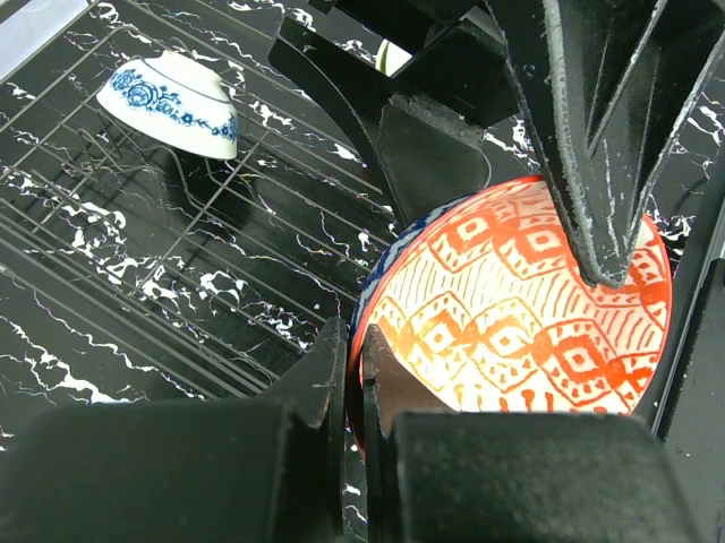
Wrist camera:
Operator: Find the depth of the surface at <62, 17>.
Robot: around 489 mm
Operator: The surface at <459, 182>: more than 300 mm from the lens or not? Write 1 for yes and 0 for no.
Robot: 0
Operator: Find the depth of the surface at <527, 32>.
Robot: around 105 mm
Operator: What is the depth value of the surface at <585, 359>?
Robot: around 168 mm
